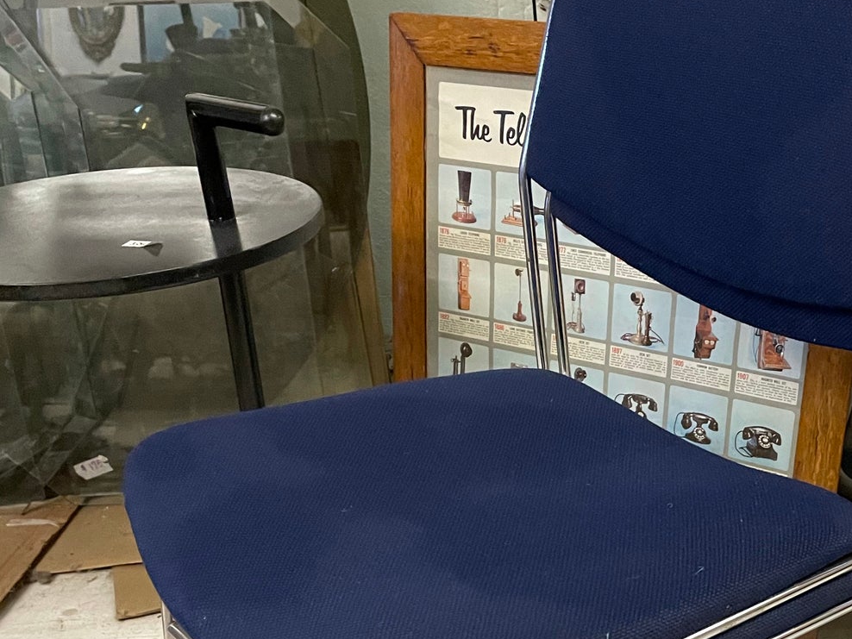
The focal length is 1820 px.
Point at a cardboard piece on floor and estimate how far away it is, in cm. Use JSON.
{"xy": [93, 542], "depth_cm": 214.6}
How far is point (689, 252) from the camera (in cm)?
137.1
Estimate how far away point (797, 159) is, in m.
1.287
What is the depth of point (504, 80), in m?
1.784
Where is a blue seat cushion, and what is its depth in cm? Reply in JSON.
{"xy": [466, 549], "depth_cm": 121.4}
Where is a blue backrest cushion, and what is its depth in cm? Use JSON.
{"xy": [792, 110], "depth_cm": 128.9}
